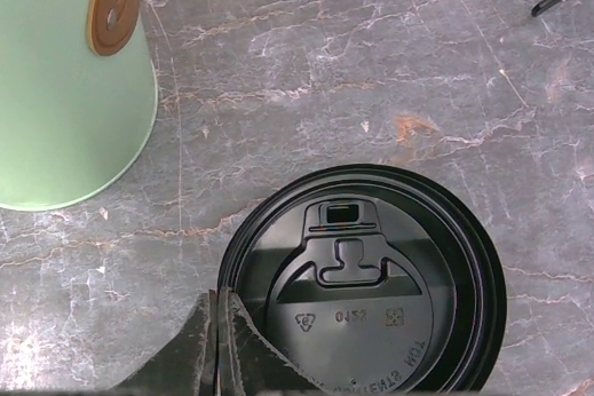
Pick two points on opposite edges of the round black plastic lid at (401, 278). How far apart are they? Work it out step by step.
Real span ≈ 9.3 cm
Endpoints: (219, 278), (503, 278)
Span in pixels = 503 - 219 = 284 px
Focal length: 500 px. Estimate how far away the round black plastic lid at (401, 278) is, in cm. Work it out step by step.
Distance = focal length · real span / span in pixels = 500 · 9.3 / 284 = 16.4 cm
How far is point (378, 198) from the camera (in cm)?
16.4
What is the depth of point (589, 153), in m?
0.23
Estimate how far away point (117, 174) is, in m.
0.21
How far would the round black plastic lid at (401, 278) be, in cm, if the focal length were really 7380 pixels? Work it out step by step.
Distance = focal length · real span / span in pixels = 7380 · 9.3 / 284 = 241.7 cm
